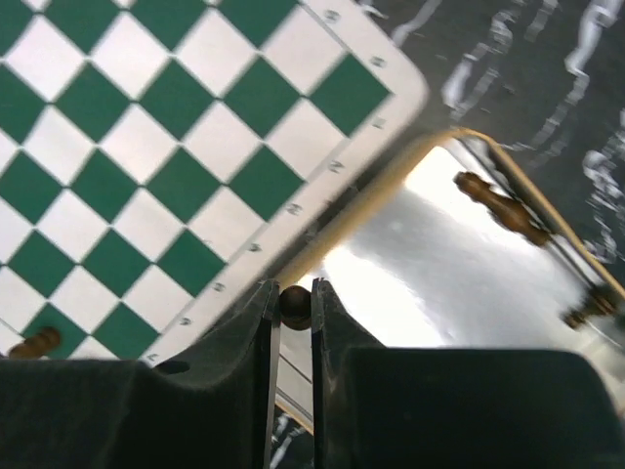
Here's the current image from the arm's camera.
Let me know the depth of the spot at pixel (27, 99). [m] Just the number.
0.264
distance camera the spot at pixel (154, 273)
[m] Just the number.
0.285
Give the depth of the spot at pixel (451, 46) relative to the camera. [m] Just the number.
0.246
